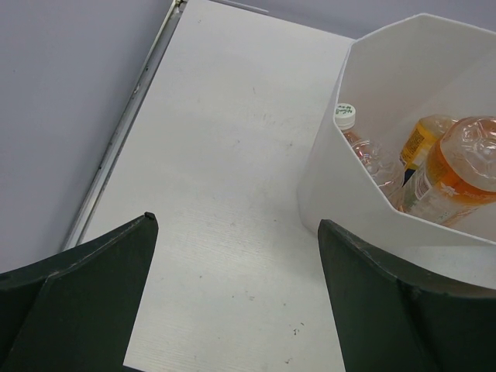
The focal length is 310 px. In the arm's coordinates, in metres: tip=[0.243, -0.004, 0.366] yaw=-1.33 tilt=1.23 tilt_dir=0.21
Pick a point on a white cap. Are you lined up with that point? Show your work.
White cap: at (345, 111)
Spot straight below the gripper: (228, 274)
Error right in the image ≈ 0.118 m
Error up in the image ≈ 0.153 m
Image right, in the arm's axes = (cos(yaw), sin(yaw)) = (cos(-1.33), sin(-1.33)) = (0.238, -0.971)
Image up, in the arm's axes = (-sin(yaw), cos(yaw)) = (0.971, 0.238)
Move = error right × image right + error up × image up = 0.118 × (0.238, -0.971) + 0.153 × (0.971, 0.238) = (0.177, -0.078) m
Goal = tip + move = (0.243, -0.004) + (0.177, -0.078) = (0.420, -0.082) m
Distance to move = √(0.177² + (-0.078)²) = 0.193 m
Lined up (within 0.02 m)? 0.193 ≥ 0.02, so no
